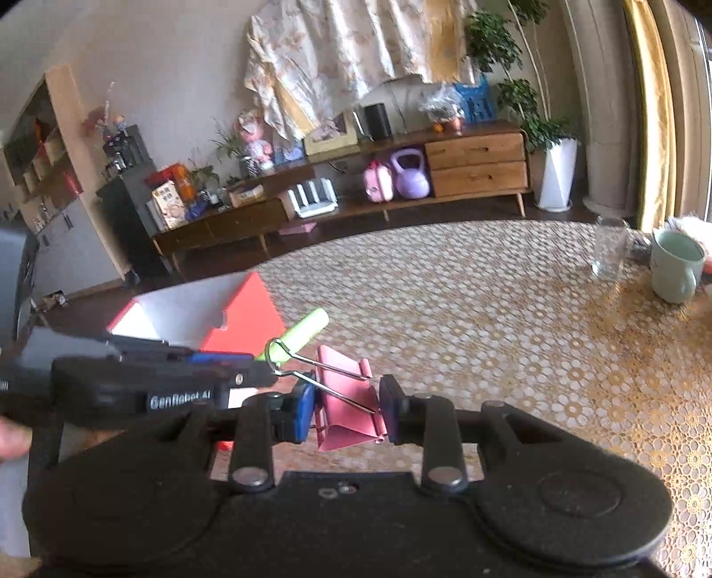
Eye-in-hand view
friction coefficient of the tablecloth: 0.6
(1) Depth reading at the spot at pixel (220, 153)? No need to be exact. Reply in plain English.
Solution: The z-distance from the camera to the spot at pixel (220, 153) is 2.0 m.
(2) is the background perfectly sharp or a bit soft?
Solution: a bit soft and grainy
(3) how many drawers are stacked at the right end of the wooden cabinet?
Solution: there are two drawers stacked there.
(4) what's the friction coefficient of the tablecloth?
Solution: it's 0.6
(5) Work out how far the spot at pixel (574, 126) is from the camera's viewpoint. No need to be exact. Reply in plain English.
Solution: Measured from the camera, the spot at pixel (574, 126) is 1.3 m away.
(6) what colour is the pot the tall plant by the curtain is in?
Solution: the plant pot is white.
